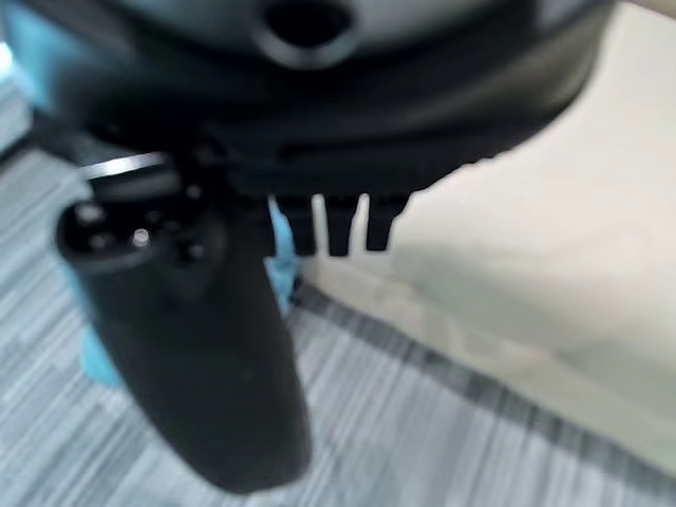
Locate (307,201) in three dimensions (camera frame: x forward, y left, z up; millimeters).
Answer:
(91, 8, 18)

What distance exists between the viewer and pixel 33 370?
58.8cm

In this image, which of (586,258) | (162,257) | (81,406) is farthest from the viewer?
(81,406)

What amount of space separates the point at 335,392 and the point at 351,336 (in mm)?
107

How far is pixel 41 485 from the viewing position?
499mm

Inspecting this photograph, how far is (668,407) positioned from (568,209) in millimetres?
207

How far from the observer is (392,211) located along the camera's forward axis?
10.2cm

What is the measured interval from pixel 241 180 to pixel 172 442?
3.14 inches

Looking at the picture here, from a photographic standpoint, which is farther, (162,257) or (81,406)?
(81,406)

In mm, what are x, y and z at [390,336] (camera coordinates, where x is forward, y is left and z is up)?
(627, -106, -141)

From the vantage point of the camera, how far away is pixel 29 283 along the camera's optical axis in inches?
26.63

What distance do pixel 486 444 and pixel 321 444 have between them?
0.931 feet

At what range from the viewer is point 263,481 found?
11.2 centimetres

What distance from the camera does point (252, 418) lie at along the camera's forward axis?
0.312ft

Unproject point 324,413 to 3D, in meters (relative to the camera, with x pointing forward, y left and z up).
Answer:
(0.565, 0.021, -0.263)

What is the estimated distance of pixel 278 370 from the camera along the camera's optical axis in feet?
0.309

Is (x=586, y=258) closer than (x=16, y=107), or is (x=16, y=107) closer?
(x=586, y=258)

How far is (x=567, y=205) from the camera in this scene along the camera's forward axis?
283 mm

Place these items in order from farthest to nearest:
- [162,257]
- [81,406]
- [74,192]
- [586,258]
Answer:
[74,192] → [81,406] → [586,258] → [162,257]

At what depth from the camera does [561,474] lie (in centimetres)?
52.8

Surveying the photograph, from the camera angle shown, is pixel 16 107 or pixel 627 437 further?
pixel 16 107
